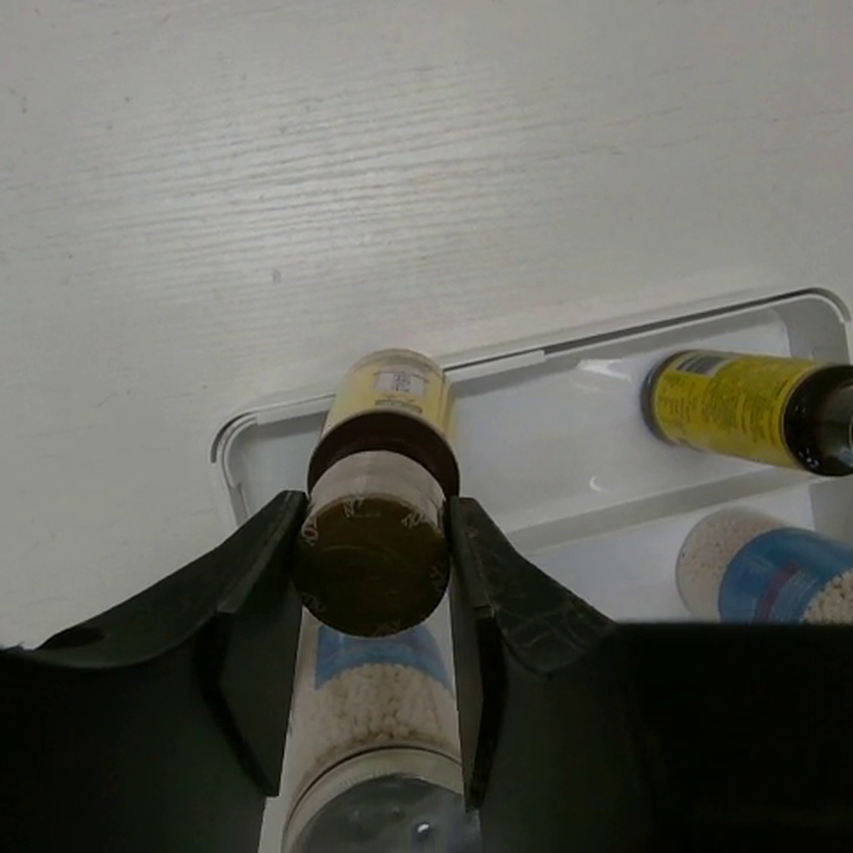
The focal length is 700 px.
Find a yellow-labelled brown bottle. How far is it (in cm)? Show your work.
Position in the image: (789, 413)
Opposite edges: (809, 470), (824, 362)
Apparent size = sqrt((824 - 809)**2 + (470 - 362)**2) = 109 px
Actual size ~ 3.5 cm
Depth = focal length * actual size / apparent size = 700 * 3.5 / 109 = 22.5 cm
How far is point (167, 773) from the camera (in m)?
0.066
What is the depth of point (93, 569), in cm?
31.7
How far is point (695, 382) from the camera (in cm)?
27.7
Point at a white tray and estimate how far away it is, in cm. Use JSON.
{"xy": [599, 502], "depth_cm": 32.5}
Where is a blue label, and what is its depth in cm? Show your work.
Position in the image: (413, 647)
Opposite edges: (319, 655), (441, 658)
Apparent size = sqrt((441 - 319)**2 + (658 - 655)**2) = 122 px
Actual size ~ 4.4 cm
Depth = focal length * actual size / apparent size = 700 * 4.4 / 122 = 25.2 cm
